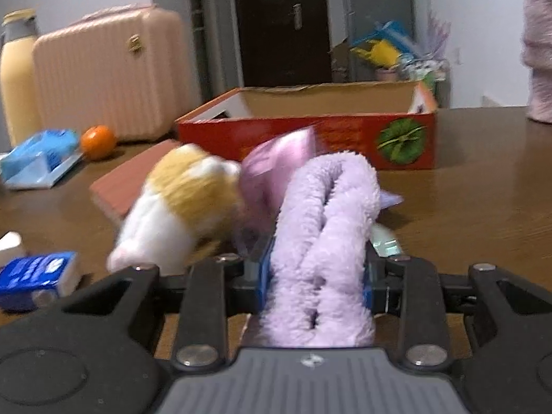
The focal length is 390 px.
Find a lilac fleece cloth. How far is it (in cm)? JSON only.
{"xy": [331, 204], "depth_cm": 12.6}
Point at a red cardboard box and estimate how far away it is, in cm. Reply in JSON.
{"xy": [384, 121], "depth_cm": 44.6}
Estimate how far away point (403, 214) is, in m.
0.364
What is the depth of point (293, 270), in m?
0.106
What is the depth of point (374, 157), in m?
0.463
